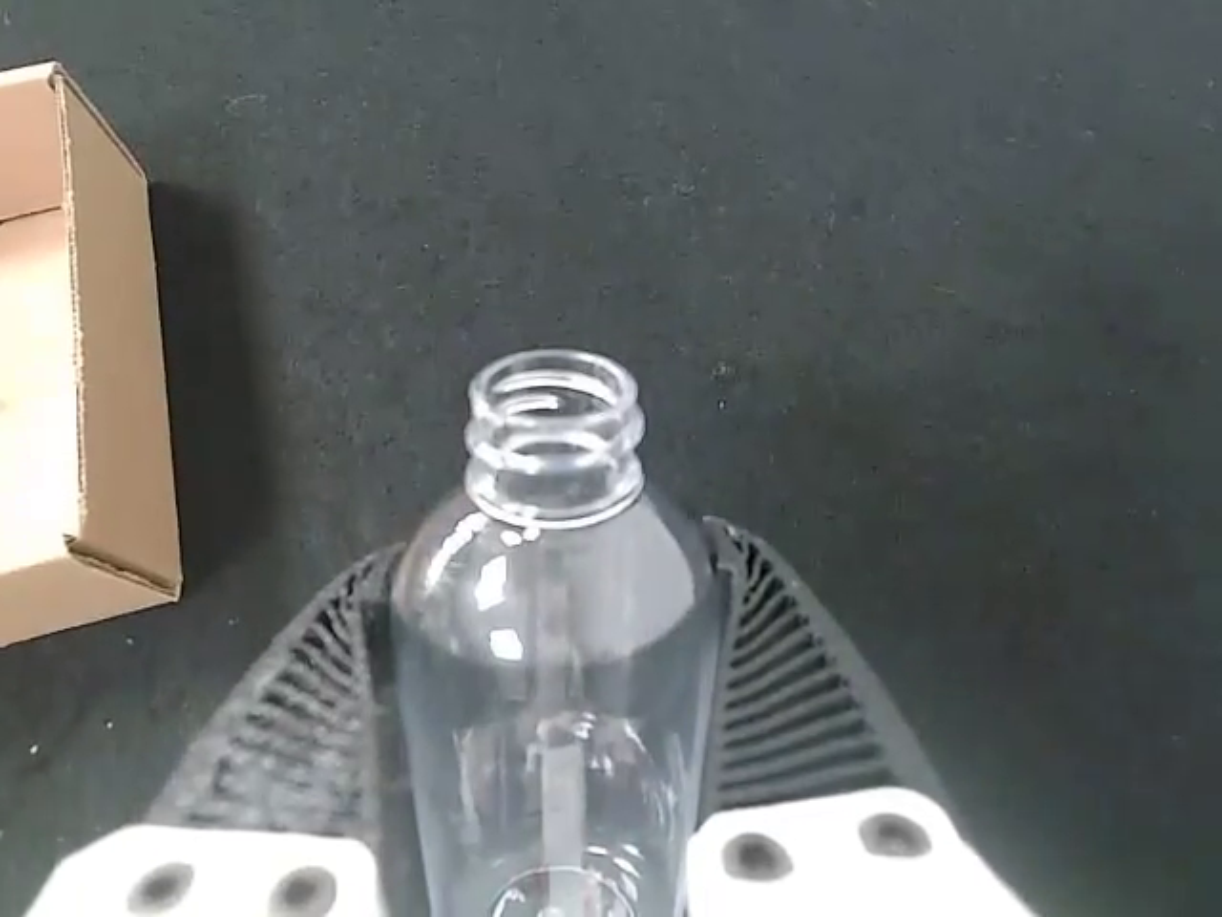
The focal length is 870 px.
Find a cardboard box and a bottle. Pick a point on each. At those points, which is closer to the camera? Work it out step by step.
Cardboard box: pixel (86, 478), depth ≈ 20.6 cm
Bottle: pixel (558, 619), depth ≈ 10.7 cm
Compare the depths: 10.7 < 20.6
Closer to the camera: bottle
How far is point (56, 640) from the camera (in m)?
0.240
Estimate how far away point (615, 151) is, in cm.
28.0
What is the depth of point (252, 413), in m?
0.259
